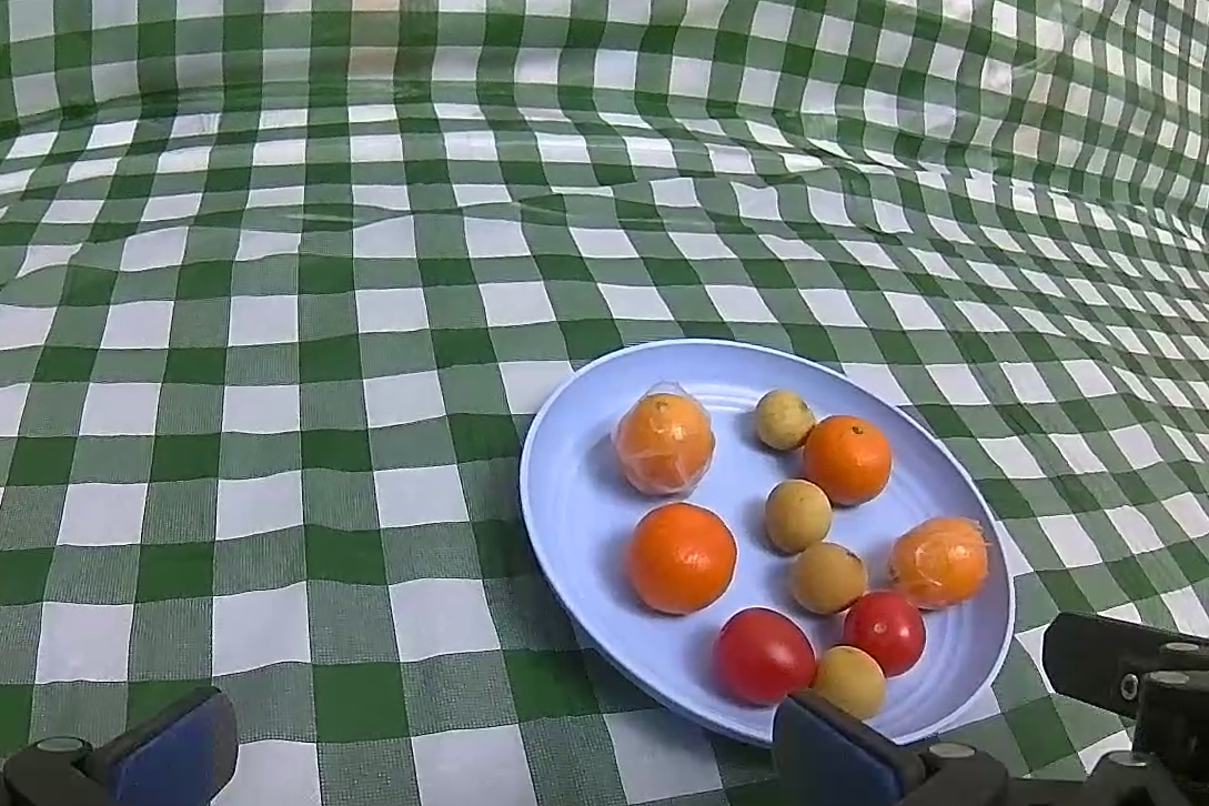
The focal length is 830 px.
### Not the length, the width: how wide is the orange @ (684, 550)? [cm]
Roughly 3.7 centimetres.

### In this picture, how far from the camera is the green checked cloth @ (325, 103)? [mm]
Roughly 536 millimetres.

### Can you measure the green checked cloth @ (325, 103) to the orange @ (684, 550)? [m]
Roughly 0.443 metres.

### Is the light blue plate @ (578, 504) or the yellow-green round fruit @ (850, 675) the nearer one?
The yellow-green round fruit.

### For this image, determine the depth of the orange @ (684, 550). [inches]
Roughly 10.7 inches.

